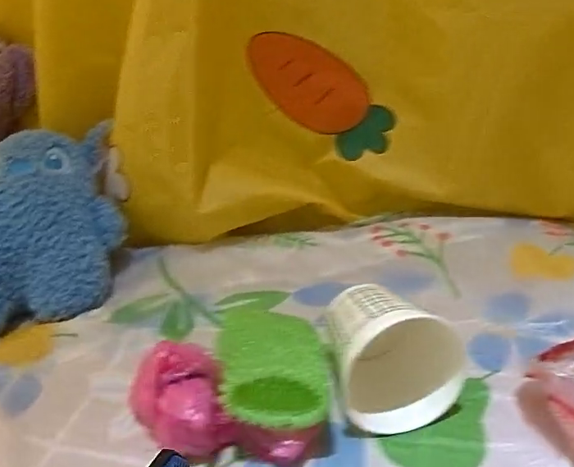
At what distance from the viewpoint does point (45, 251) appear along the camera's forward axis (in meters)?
0.39

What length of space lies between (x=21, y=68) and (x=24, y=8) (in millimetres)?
73

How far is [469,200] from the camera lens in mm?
462

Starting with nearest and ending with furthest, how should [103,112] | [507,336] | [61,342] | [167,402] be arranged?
[167,402] < [507,336] < [61,342] < [103,112]

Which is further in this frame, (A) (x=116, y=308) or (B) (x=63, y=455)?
(A) (x=116, y=308)

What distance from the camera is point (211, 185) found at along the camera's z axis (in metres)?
0.44

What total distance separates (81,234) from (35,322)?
0.276 ft

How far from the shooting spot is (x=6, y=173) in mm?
405

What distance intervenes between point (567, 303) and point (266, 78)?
336 mm

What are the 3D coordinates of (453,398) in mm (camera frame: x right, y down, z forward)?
(87, 87, 245)

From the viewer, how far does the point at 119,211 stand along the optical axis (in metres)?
0.44

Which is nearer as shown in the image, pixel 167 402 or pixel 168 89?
pixel 167 402

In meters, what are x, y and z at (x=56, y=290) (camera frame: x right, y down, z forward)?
(-0.193, 0.039, 0.382)

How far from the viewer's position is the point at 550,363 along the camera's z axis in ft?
0.79

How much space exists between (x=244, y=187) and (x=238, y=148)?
1.57 inches

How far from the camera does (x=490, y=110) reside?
405 mm

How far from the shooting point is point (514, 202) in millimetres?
443

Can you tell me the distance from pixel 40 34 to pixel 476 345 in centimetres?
49.4

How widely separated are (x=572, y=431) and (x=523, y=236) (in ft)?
0.82

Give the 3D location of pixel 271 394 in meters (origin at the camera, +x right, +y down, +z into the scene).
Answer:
(-0.008, 0.074, 0.224)

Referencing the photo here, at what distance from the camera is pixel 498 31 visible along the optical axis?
1.209ft

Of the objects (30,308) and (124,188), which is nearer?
(30,308)

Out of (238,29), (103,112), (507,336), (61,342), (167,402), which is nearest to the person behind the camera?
(167,402)
